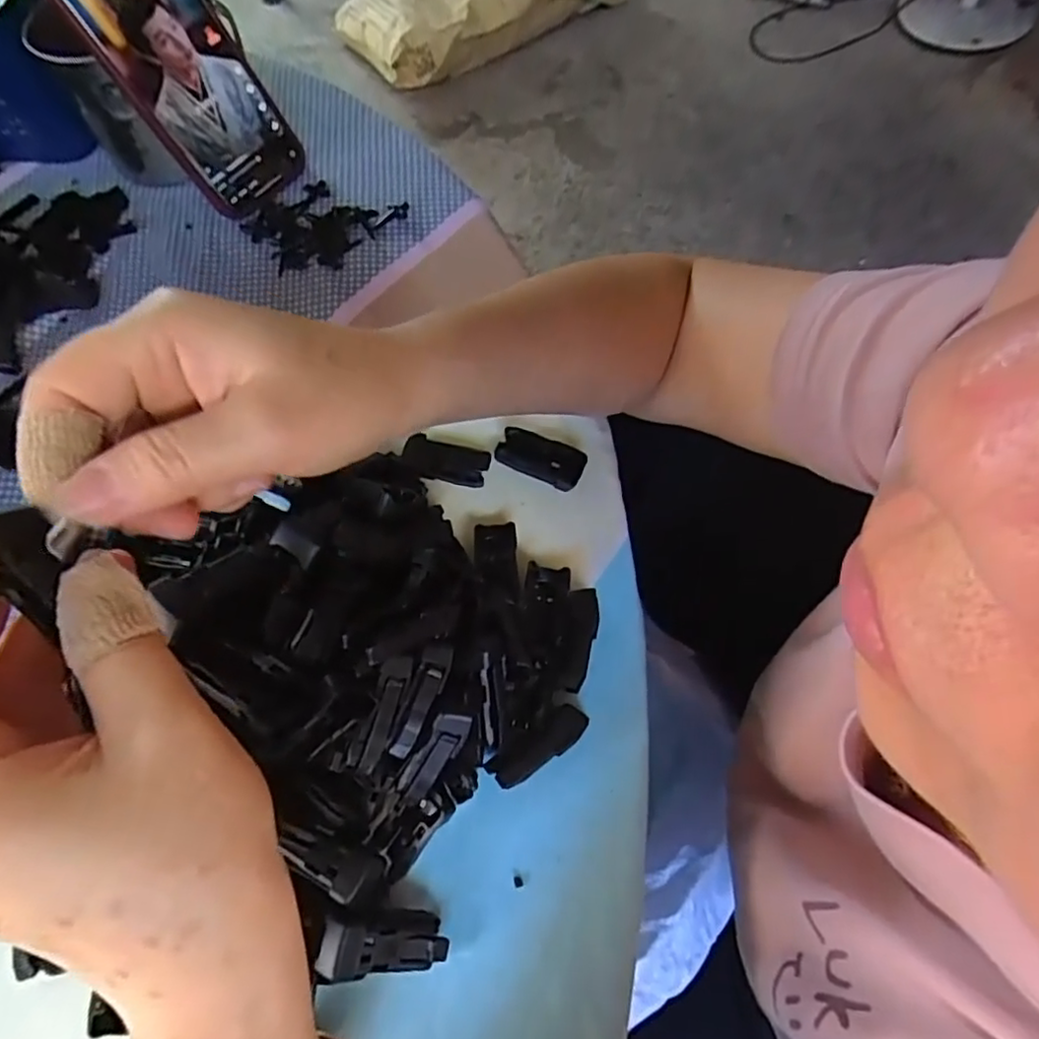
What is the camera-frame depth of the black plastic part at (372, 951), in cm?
24.3
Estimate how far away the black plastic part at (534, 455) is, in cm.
33.7
